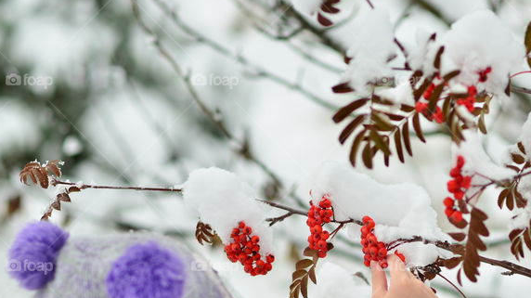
depth of the rowan berry cluster at pixel (457, 191)
Roughly is fine. Answer: Estimated at 31in.
What's the as-the-crow-flies distance from the purple pom-pom at pixel (146, 282) to the spot at pixel (473, 164)? Roughly is fine. Answer: 12in
How far is it from the spot at pixel (115, 290) over to the rowan berry cluster at pixel (457, 191)? Roughly is fine. Answer: Approximately 12in.
What depth does the camera see the purple pom-pom at pixel (146, 282) at? Roughly is fine. Answer: I'd say 30in.
what is distance between the spot at pixel (444, 44) and the spot at pixel (114, 265)
Roughly is fine. Answer: About 13in apart.
